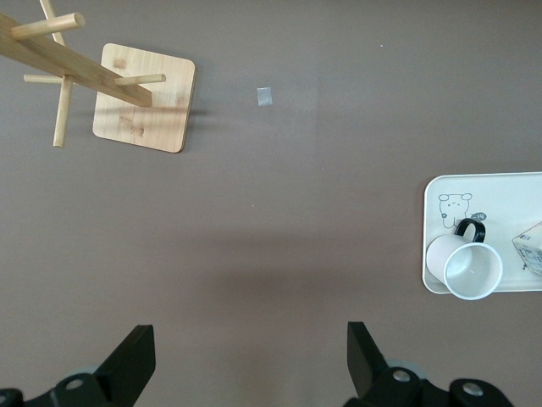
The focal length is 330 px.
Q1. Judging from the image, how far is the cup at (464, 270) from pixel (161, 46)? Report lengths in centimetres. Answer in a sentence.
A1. The distance of the cup at (464, 270) from pixel (161, 46) is about 66.8 cm.

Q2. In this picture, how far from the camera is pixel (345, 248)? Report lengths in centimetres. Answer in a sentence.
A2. The distance from the camera to pixel (345, 248) is 60.4 cm.

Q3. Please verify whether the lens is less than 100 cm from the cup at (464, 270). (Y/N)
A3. Y.

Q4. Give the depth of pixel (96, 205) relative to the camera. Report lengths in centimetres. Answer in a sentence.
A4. The distance from the camera to pixel (96, 205) is 60.2 cm.

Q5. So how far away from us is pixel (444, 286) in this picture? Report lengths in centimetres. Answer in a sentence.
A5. Measured from the camera, pixel (444, 286) is 60.7 cm away.

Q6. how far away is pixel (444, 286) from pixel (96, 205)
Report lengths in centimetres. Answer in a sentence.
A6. The estimated distance from pixel (444, 286) to pixel (96, 205) is 66.1 cm.

